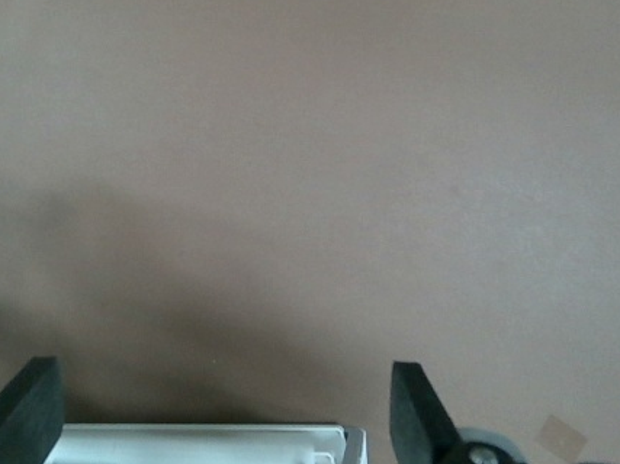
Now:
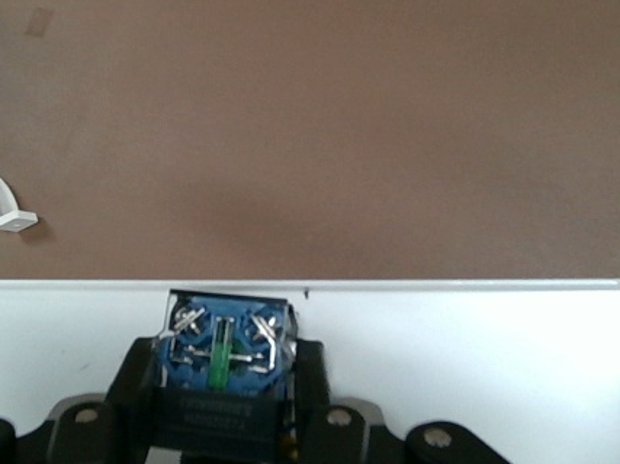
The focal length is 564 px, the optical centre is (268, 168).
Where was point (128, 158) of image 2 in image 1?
[30, 132]
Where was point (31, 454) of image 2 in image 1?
on the gripper
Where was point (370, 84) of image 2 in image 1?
[216, 63]
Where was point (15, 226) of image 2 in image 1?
out of view
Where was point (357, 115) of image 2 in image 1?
[207, 88]
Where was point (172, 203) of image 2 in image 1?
[67, 166]
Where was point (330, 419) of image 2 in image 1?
on the gripper
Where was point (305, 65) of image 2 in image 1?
[166, 49]
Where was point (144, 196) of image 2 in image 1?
[45, 162]
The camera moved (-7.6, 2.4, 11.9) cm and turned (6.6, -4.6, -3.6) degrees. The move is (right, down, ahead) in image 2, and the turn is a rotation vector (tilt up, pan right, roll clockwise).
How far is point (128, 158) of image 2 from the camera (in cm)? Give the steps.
In image 1: (30, 132)
Lens distortion: small
Corrected for the turn = (30, 132) rotated by (-6.6, 4.6, 3.6) degrees = (83, 184)
Disparity in x = 83 - 128 = -45 px
Pixels from centre = 83 - 268 = -185 px
Depth = (focal length * move right - pixels from centre * move ahead) / disparity = (564 * (-7.6) - (-185) * 11.9) / (-45) = (-4286.4 - (-2201.5)) / (-45) = -2084.9 / (-45) = 46.3 cm
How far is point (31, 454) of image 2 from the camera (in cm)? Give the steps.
In image 1: it moves with the camera, so can't triangulate
Depth by eye: about 11.3 cm
